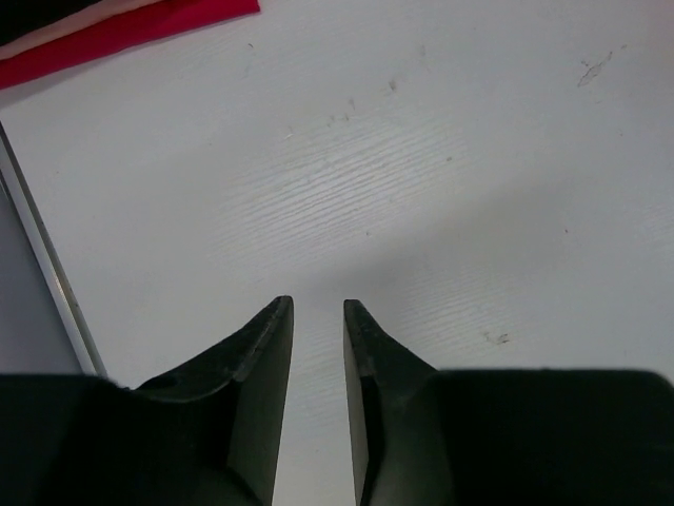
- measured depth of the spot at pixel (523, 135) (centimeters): 27.3
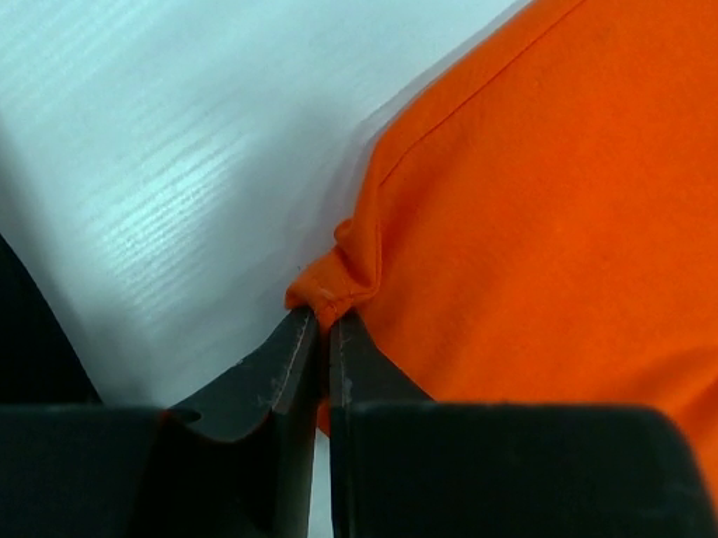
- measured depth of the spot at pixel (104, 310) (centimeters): 13.9
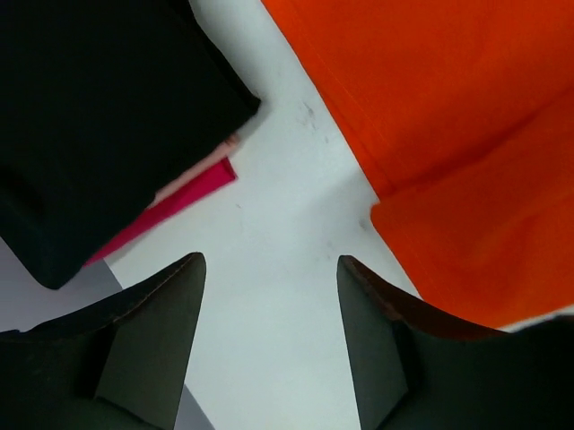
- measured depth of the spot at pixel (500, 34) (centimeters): 17.4
